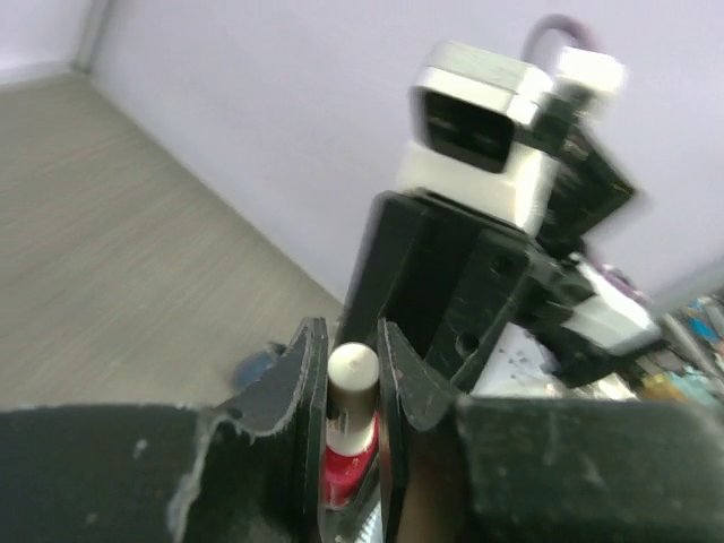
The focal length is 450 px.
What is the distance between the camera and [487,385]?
56.1 cm

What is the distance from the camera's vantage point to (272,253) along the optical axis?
81.9 centimetres

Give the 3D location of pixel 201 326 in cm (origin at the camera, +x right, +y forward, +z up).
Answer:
(-23.2, 63.9, -7.6)

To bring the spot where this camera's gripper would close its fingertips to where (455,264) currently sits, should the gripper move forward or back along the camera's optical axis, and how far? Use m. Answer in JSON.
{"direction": "forward", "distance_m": 0.039}

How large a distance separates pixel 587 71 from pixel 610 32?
0.533m

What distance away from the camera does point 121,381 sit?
0.527 m

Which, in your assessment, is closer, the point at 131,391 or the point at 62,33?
the point at 131,391

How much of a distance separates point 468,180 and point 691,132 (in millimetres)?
597

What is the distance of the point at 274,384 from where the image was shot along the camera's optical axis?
89 millimetres

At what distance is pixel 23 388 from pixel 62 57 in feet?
1.896

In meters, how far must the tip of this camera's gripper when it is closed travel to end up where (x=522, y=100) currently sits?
0.101

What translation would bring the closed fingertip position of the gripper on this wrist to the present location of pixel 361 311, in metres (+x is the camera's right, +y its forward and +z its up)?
(0.003, 0.048, 0.002)

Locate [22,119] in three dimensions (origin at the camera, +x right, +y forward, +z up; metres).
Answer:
(-0.497, 0.639, 0.225)

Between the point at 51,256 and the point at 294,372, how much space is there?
59.9 centimetres

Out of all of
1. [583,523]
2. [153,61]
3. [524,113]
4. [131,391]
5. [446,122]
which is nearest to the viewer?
[583,523]

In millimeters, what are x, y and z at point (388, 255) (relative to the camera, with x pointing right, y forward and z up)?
(11, 191, 8)

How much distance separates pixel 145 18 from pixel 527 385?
842 mm

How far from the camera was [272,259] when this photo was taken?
81.0cm

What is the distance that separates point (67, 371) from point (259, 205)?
453 mm

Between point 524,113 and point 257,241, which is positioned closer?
point 524,113

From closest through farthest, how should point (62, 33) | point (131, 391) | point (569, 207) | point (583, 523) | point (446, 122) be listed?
1. point (583, 523)
2. point (446, 122)
3. point (569, 207)
4. point (131, 391)
5. point (62, 33)

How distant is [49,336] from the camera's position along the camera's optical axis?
504mm

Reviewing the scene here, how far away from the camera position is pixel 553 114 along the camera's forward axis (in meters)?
0.161

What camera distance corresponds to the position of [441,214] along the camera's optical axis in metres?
0.191

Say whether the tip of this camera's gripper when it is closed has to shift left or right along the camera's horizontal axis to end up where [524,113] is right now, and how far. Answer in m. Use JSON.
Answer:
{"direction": "right", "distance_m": 0.062}

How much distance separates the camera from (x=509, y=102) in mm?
159
